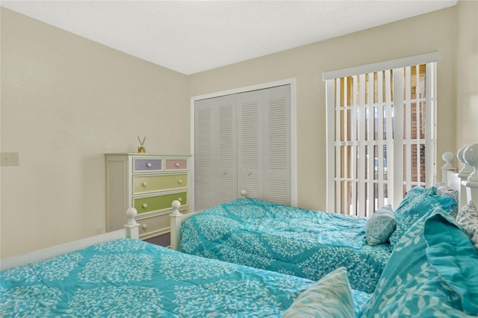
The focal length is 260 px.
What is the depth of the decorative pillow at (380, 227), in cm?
164.6
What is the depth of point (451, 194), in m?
1.48
